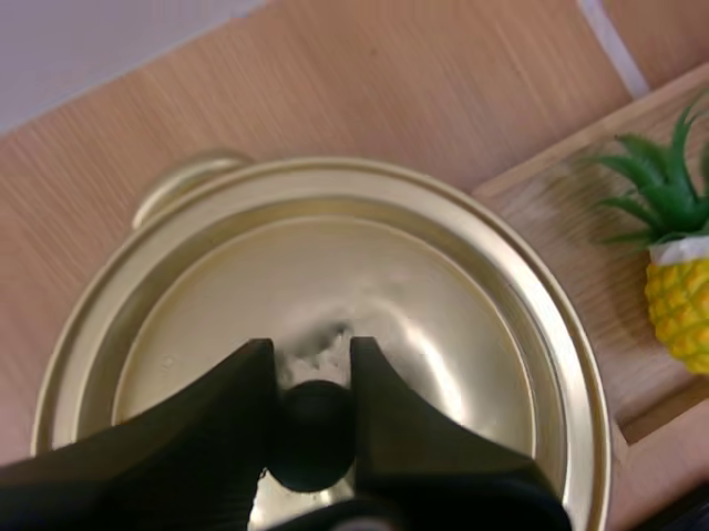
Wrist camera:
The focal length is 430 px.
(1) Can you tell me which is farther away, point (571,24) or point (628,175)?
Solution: point (571,24)
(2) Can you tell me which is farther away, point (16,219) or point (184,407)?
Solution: point (16,219)
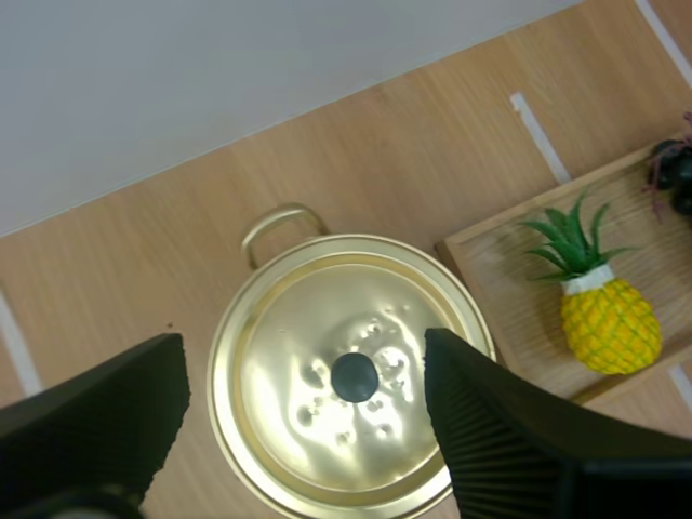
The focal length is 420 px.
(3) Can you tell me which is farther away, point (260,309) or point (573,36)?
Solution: point (573,36)
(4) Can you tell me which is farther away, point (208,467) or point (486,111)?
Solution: point (486,111)
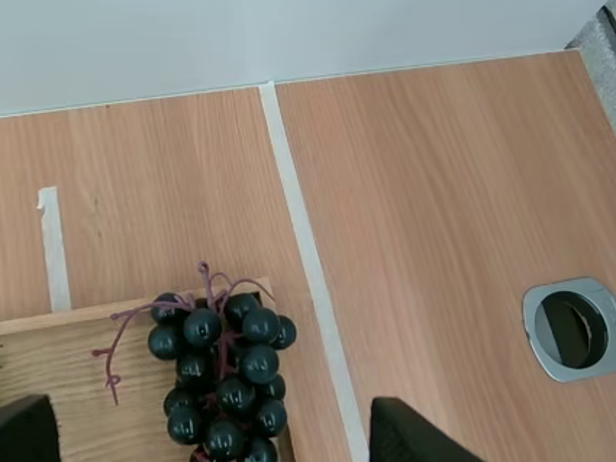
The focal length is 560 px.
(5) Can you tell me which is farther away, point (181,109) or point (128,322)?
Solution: point (181,109)
